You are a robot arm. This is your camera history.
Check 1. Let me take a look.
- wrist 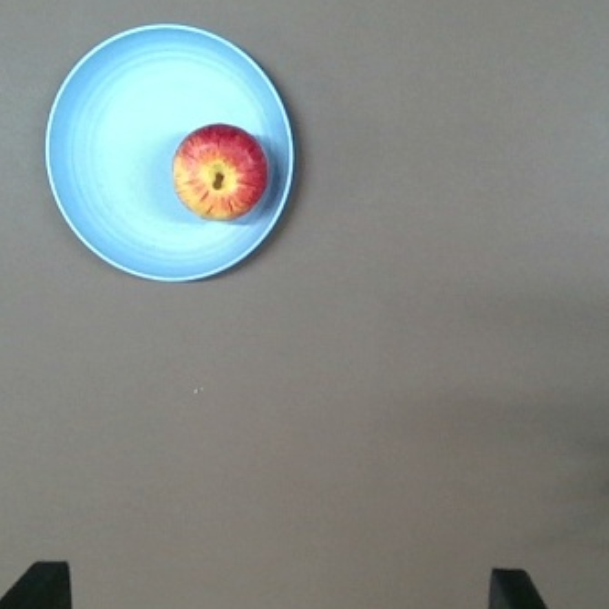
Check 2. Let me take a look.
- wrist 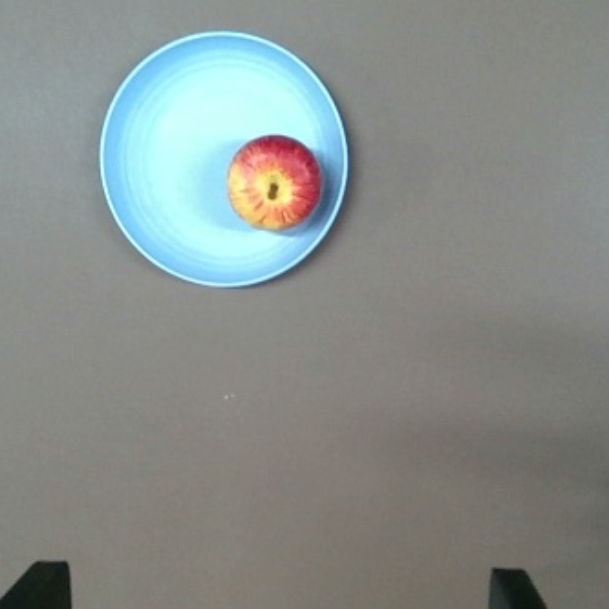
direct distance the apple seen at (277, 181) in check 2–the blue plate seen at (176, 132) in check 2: 12 cm
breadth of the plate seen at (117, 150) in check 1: 20 cm
